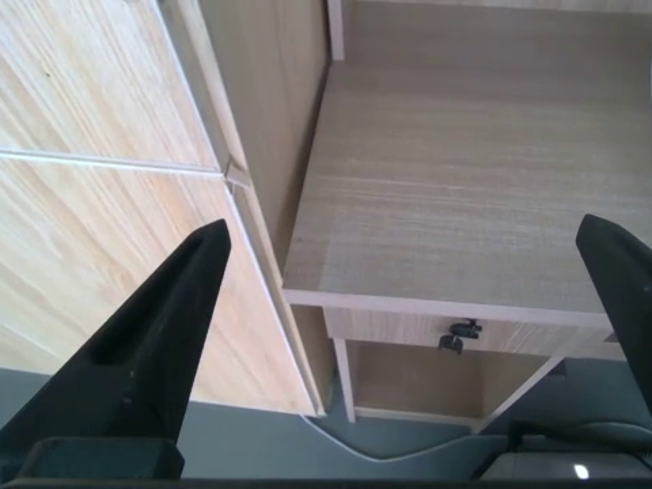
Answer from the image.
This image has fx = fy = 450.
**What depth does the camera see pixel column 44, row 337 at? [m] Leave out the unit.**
0.768

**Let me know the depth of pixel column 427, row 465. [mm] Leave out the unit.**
955

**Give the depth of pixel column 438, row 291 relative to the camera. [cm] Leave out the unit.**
38.7

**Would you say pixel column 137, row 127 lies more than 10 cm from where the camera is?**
Yes.

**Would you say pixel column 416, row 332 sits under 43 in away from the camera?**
Yes.

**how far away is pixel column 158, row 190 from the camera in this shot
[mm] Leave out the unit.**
358

